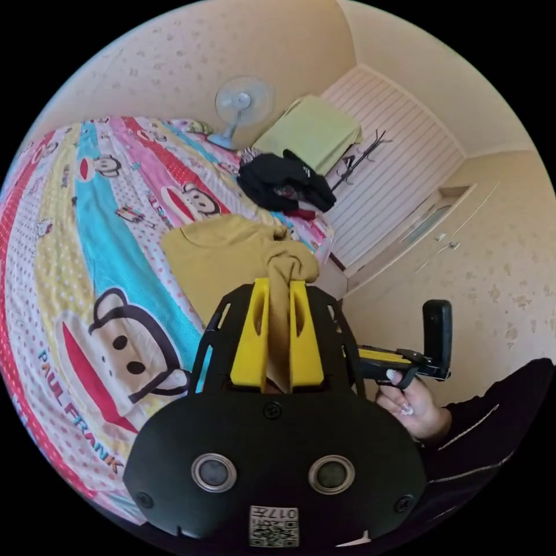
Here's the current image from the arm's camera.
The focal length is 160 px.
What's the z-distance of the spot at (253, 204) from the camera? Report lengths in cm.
69.5 centimeters
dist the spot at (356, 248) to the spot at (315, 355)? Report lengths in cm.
308.6 centimeters
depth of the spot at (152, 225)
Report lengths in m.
0.304 meters
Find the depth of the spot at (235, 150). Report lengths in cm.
118.0 centimeters
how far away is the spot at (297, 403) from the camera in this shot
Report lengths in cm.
4.8 centimeters
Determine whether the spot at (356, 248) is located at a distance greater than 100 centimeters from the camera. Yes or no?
yes
